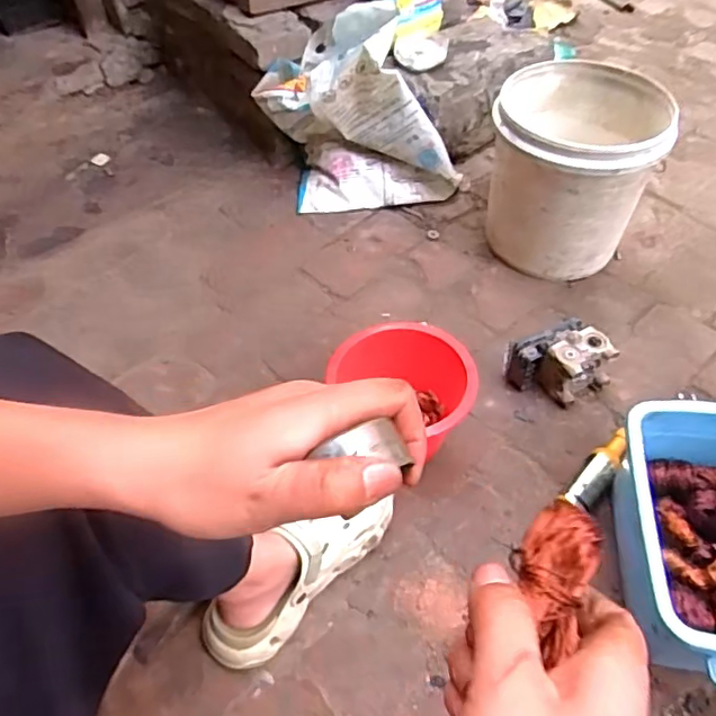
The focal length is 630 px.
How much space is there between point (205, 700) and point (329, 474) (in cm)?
57.2

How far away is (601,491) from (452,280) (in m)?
0.423

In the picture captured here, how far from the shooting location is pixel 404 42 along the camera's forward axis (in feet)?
3.620

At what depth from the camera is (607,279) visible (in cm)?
100.4

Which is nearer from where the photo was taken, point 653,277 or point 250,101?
point 653,277

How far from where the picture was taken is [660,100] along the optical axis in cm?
90.2

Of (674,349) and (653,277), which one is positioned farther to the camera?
(653,277)

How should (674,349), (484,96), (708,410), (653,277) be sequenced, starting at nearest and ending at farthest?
(708,410)
(674,349)
(653,277)
(484,96)

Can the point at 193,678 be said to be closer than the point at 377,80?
Yes

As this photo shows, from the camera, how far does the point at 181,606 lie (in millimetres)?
722

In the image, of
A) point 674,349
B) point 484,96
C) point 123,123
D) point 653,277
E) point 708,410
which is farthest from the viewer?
point 123,123

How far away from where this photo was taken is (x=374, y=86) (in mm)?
1021

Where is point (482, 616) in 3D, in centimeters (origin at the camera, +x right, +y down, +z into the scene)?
(4.3, 8.8, 21.5)

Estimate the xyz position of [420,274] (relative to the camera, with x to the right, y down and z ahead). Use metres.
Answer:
(0.104, -0.140, 1.054)

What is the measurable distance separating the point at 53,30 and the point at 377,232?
3.068ft

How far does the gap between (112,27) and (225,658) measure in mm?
1323

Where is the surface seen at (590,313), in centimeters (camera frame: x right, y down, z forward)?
(35.6, -6.8, 96.5)

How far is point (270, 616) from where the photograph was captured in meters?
0.681

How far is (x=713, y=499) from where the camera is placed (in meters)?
0.683

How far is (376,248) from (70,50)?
0.872 metres

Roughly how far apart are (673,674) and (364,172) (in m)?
0.876

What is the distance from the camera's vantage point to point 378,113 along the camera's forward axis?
1057 millimetres

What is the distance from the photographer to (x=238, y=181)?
124.0cm
